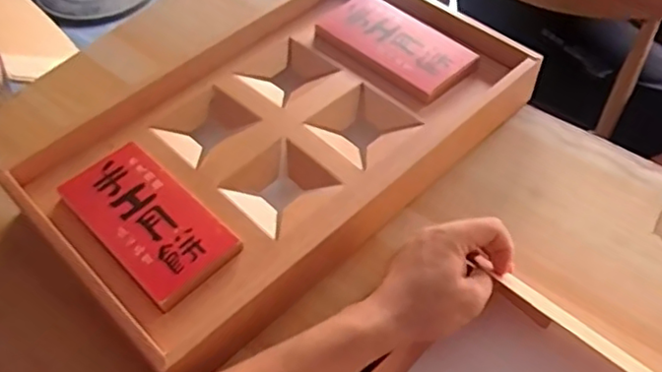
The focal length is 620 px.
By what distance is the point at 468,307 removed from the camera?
1.555 feet

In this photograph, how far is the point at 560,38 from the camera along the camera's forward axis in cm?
109.5

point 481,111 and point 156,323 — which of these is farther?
point 481,111

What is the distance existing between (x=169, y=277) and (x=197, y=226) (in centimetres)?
5.1

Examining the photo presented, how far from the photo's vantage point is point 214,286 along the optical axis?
0.520 m

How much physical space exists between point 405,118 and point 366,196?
12.8 centimetres

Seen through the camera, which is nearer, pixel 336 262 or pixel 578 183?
pixel 336 262

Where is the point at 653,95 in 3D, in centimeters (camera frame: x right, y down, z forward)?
(53.6, -15.0, 103.2)

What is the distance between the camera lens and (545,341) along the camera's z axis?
1.680 feet

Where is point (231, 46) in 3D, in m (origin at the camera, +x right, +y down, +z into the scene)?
(-0.113, -0.157, 0.701)

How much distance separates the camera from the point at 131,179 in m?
0.571

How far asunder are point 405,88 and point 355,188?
0.478 ft

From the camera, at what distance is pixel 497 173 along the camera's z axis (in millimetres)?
630

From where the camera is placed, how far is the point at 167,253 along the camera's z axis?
1.713 feet

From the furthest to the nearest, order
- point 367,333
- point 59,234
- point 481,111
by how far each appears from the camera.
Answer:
1. point 481,111
2. point 59,234
3. point 367,333

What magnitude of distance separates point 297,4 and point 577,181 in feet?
1.228

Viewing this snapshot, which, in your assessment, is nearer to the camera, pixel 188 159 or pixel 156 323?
pixel 156 323

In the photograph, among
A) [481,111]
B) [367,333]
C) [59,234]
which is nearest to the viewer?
[367,333]

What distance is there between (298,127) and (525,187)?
0.234 metres

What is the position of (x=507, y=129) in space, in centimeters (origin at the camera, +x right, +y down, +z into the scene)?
(18.9, -6.1, 66.5)

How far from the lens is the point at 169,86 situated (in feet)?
2.190

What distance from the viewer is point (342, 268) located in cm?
57.3

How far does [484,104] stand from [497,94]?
21 mm
